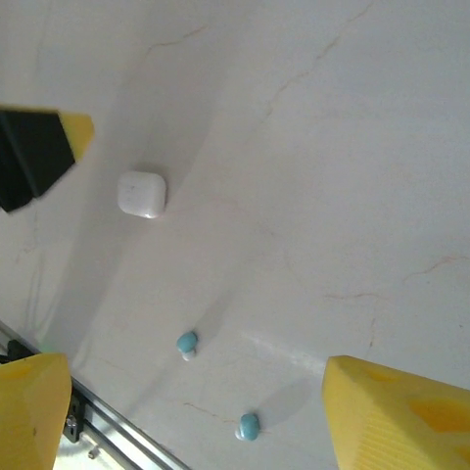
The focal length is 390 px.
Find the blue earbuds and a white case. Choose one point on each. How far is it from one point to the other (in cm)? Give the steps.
Blue earbuds: pixel (187, 342), depth ~ 36.6 cm
White case: pixel (142, 193), depth ~ 37.8 cm
Difference across the image ~ 14.9 cm
Depth difference = 37.8 - 36.6 = 1.2 cm
Straight-line distance = sqrt(difference across the image**2 + depth difference**2) = sqrt(14.9**2 + 1.2**2) = 14.9 cm
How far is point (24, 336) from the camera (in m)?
0.595
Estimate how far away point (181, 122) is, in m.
0.366
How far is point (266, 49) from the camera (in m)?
0.305
